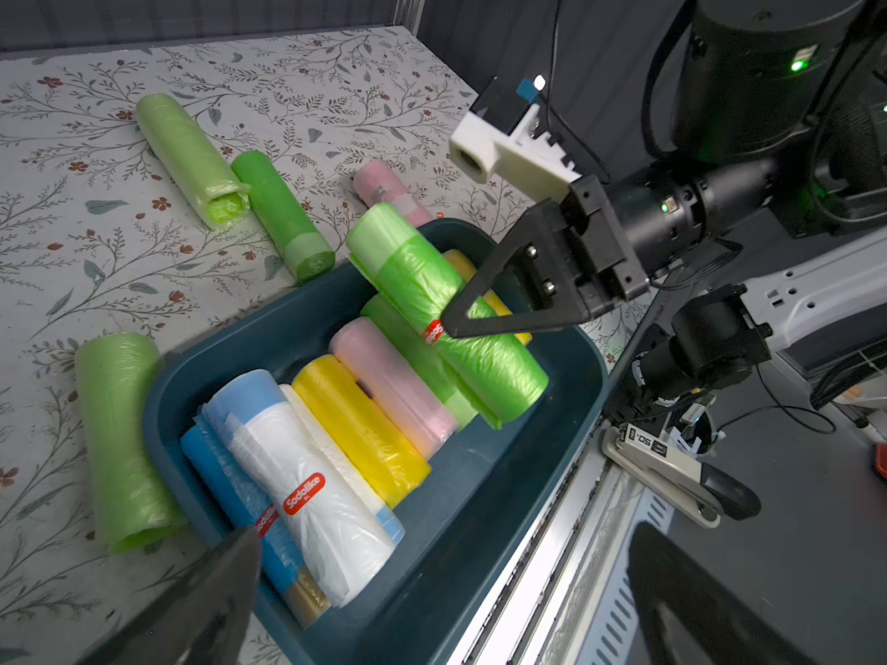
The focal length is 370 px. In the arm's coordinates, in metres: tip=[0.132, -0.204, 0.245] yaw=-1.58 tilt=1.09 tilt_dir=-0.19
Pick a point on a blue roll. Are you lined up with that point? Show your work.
Blue roll: at (224, 472)
Where the gripper would land if lowered straight down: (355, 573)
Error right in the picture: about -0.087 m
Error up in the picture: about 0.053 m
Picture right, in the arm's axes = (cos(yaw), sin(yaw)) = (cos(-1.58), sin(-1.58)) = (-0.009, -1.000)
Picture up, in the arm's axes = (-sin(yaw), cos(yaw)) = (1.000, -0.009)
Move = error right * picture right + error up * picture up = -0.087 * (-0.009, -1.000) + 0.053 * (1.000, -0.009) = (0.054, 0.087) m
Goal = tip + move = (0.132, -0.204) + (0.054, 0.087) = (0.186, -0.117) m
Distance to move = sqrt(0.054^2 + 0.087^2) = 0.102 m
Lined up (within 0.02 m)? 0.102 >= 0.02, so no
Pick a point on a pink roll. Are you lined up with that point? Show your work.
Pink roll: at (394, 380)
Where the gripper would land if lowered straight down: (355, 573)
Error right in the picture: about 0.021 m
Error up in the picture: about 0.132 m
Picture right, in the arm's axes = (cos(yaw), sin(yaw)) = (cos(-1.58), sin(-1.58)) = (-0.009, -1.000)
Picture up, in the arm's axes = (-sin(yaw), cos(yaw)) = (1.000, -0.009)
Move = error right * picture right + error up * picture up = 0.021 * (-0.009, -1.000) + 0.132 * (1.000, -0.009) = (0.132, -0.022) m
Goal = tip + move = (0.132, -0.204) + (0.132, -0.022) = (0.264, -0.226) m
Distance to move = sqrt(0.132^2 + (-0.022)^2) = 0.134 m
Lined up (within 0.02 m)? 0.134 >= 0.02, so no
